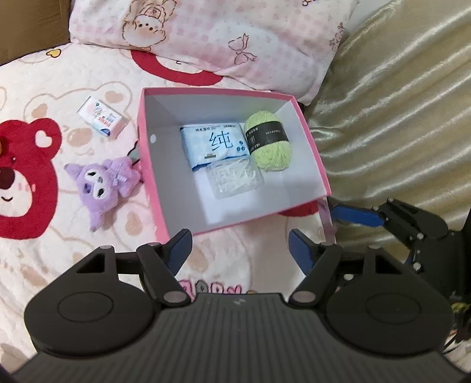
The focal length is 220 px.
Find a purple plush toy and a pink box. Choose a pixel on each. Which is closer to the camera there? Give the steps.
Purple plush toy: pixel (100, 184), depth ≈ 26.4 cm
Pink box: pixel (182, 198), depth ≈ 34.9 cm
Depths: 26.4 < 34.9
Closer: purple plush toy
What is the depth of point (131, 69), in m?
0.36
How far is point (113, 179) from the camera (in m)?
0.28
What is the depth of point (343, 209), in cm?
21.8
